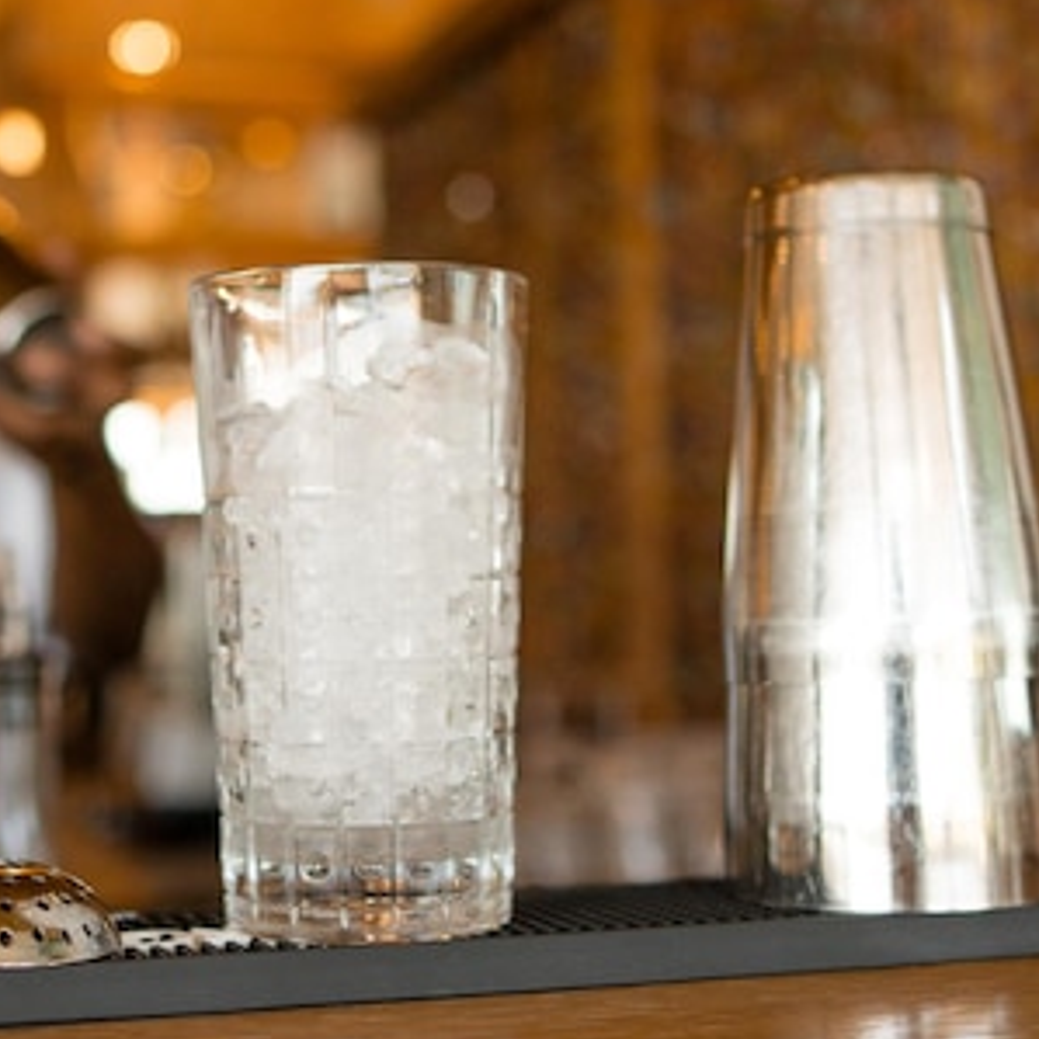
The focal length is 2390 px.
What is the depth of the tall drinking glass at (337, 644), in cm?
69.5
